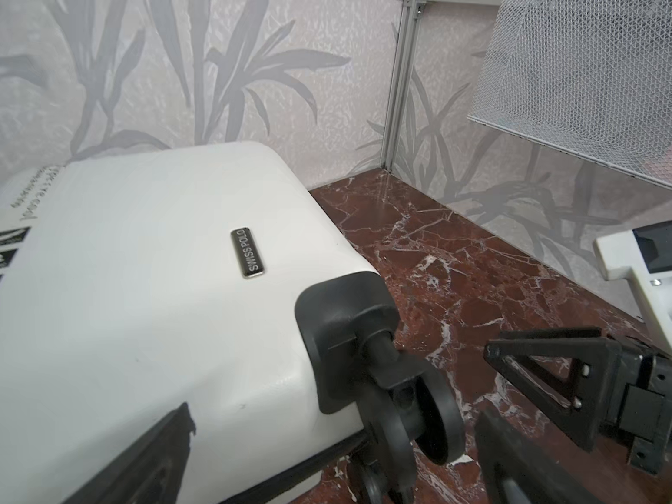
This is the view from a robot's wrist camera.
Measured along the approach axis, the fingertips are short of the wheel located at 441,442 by 3 cm.
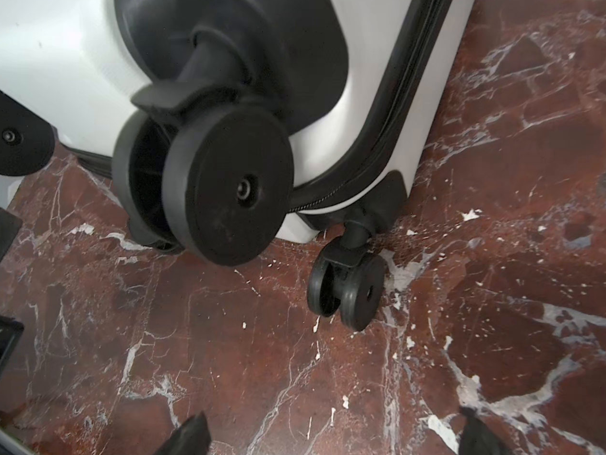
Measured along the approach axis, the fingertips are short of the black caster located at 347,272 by 14 cm.
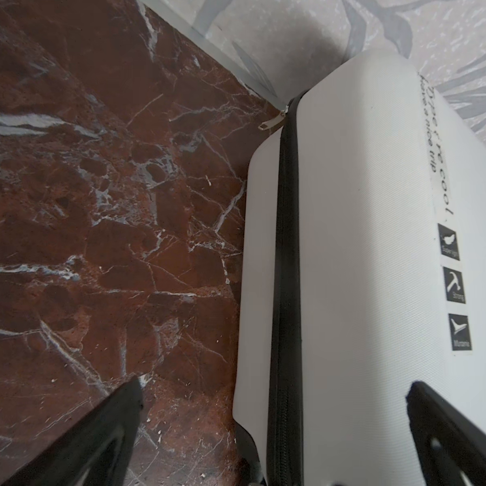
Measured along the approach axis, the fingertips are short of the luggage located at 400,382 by 4 cm.
